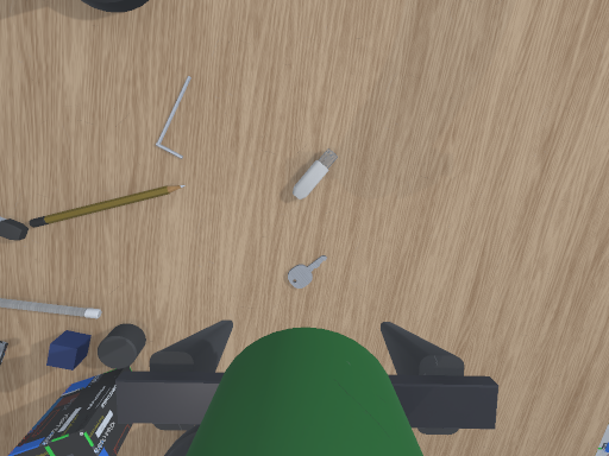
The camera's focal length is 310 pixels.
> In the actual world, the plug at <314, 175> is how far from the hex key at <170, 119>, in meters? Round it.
0.14
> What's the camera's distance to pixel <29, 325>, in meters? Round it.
0.31
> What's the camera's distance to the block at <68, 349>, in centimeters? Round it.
29
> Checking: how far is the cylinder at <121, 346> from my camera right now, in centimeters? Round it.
30
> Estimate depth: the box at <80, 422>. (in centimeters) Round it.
26
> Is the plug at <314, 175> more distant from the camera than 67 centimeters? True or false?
False
